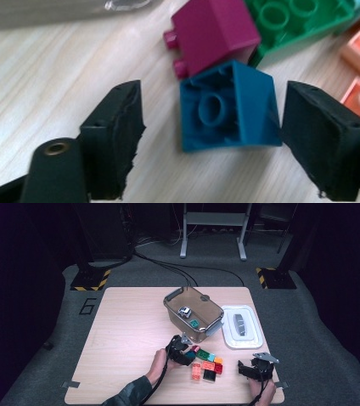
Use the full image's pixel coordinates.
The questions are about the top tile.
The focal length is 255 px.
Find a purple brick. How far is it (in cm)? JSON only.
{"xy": [213, 28], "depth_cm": 10.4}
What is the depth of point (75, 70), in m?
0.128
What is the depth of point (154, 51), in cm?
13.3
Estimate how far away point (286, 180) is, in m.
0.113
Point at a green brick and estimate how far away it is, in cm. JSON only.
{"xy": [296, 11], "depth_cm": 11.5}
